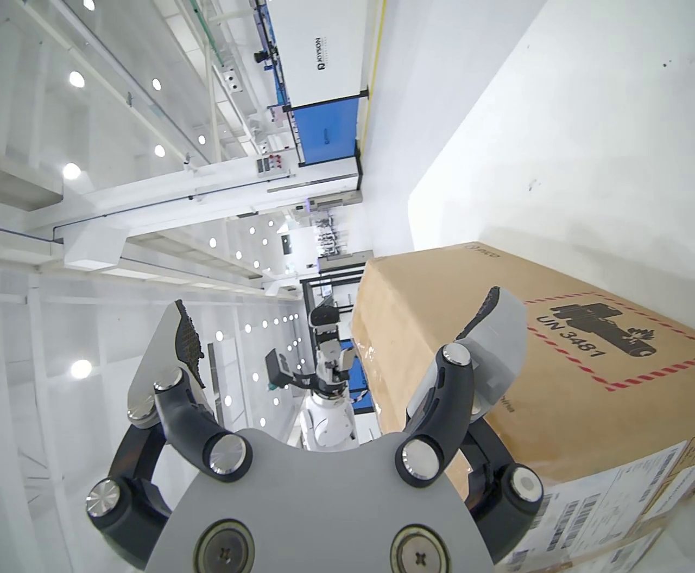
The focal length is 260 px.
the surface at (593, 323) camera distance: 7in
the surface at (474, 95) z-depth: 50in
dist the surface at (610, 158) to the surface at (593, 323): 5in
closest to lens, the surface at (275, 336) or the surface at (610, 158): the surface at (610, 158)
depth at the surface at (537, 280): 9in
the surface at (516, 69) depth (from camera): 9in
